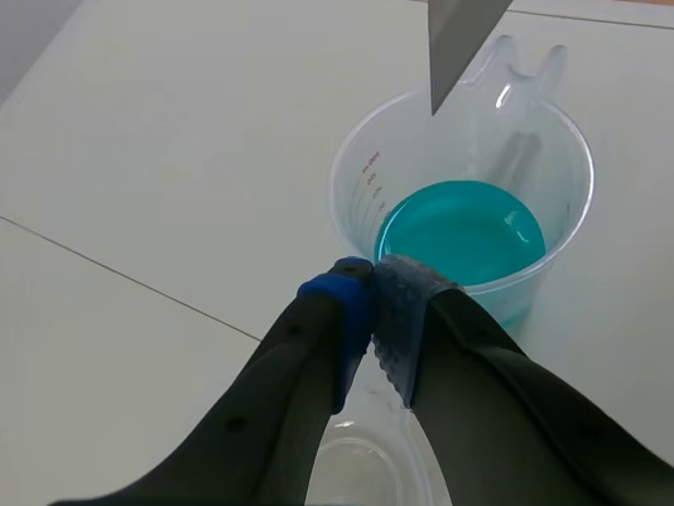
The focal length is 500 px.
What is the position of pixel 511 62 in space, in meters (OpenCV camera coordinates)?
(0.077, -0.084, 0.220)

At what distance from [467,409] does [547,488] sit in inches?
0.89

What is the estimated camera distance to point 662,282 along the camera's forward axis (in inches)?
9.08

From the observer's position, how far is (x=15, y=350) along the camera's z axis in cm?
31.2

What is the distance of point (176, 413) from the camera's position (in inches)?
10.53

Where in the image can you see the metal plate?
[462,13]

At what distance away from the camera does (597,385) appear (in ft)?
0.720

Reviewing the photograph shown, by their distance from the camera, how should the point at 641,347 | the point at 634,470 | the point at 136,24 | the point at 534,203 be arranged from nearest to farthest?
the point at 634,470
the point at 641,347
the point at 534,203
the point at 136,24

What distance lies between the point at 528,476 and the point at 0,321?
35.9 centimetres

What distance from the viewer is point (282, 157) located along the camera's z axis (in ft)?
1.057

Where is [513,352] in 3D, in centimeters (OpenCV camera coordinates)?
(3.0, 1.7, 8.5)

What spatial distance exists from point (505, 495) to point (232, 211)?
0.264 metres

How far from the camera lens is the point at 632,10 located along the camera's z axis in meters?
0.299

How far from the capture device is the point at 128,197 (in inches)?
13.46

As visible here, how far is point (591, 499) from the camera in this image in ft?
0.190

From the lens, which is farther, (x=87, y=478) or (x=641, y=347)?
(x=87, y=478)

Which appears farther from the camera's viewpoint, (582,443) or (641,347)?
(641,347)

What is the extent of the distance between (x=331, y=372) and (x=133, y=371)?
222 mm

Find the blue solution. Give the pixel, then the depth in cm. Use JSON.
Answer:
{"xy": [460, 232], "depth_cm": 25.2}
